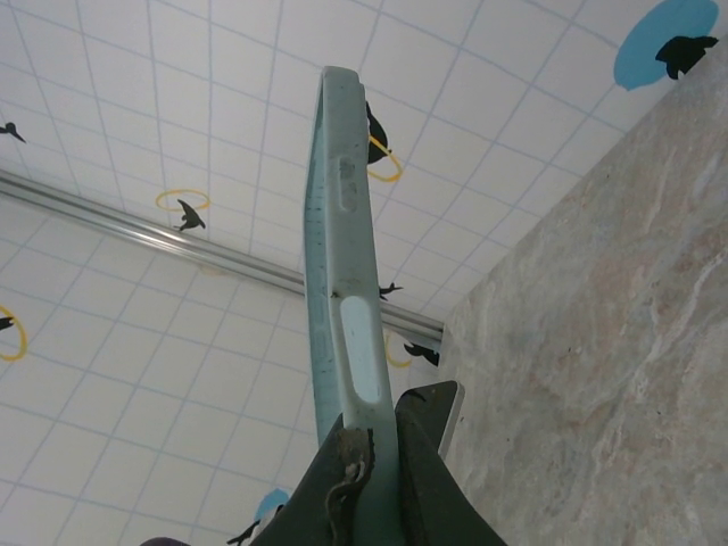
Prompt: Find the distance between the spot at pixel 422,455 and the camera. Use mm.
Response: 72

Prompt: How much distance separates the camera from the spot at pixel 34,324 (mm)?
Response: 666

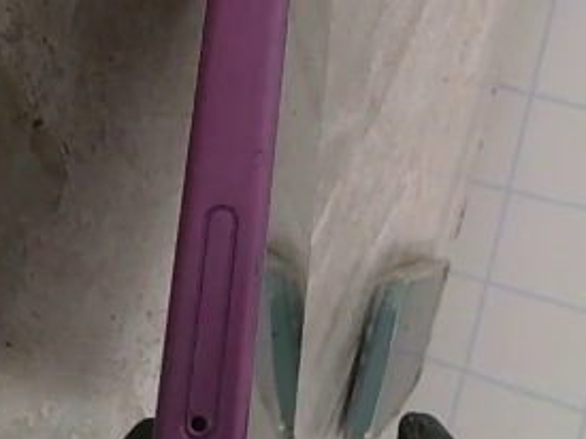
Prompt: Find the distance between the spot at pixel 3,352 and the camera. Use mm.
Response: 112

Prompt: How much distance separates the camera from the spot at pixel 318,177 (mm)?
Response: 225

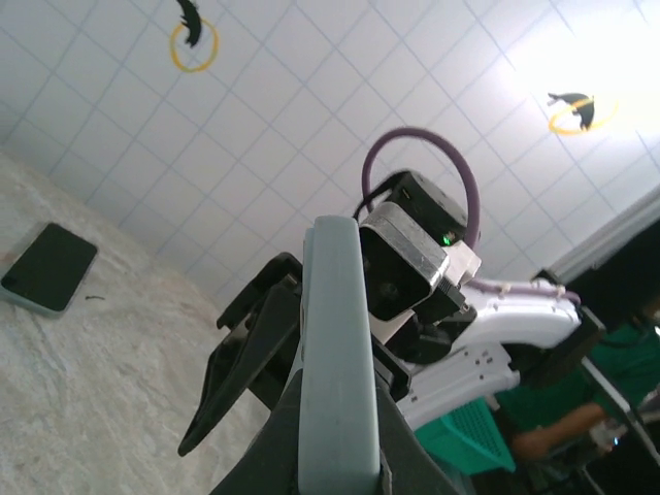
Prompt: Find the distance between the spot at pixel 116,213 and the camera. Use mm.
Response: 719

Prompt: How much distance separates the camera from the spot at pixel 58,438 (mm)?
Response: 384

